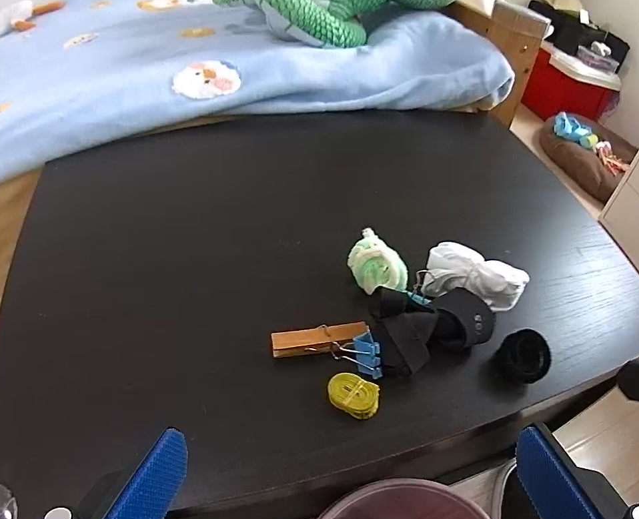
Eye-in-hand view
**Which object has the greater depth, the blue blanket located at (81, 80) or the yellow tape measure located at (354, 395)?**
It's the blue blanket.

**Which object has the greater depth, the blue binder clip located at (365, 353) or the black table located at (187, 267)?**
It's the black table.

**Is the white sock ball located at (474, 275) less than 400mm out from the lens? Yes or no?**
Yes

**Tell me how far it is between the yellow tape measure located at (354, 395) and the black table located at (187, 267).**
Around 158mm.

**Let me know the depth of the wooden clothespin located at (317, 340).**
It's roughly 246mm from the lens.

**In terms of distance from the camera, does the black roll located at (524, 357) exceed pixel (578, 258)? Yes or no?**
No

